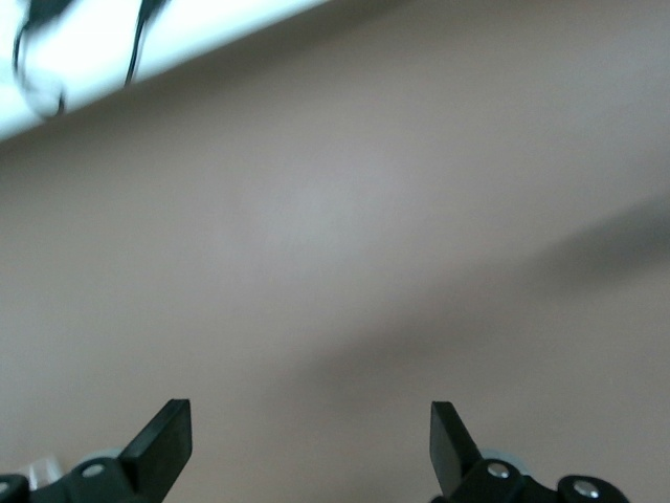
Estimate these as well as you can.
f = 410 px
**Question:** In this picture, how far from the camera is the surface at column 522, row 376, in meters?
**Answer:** 0.550 meters.

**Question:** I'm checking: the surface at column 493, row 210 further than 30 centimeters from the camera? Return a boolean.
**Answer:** True

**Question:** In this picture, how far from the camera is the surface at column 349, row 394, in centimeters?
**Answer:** 55.4 centimeters.

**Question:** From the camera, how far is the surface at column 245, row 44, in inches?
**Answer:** 22.0 inches.

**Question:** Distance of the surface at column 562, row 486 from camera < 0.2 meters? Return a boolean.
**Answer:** True

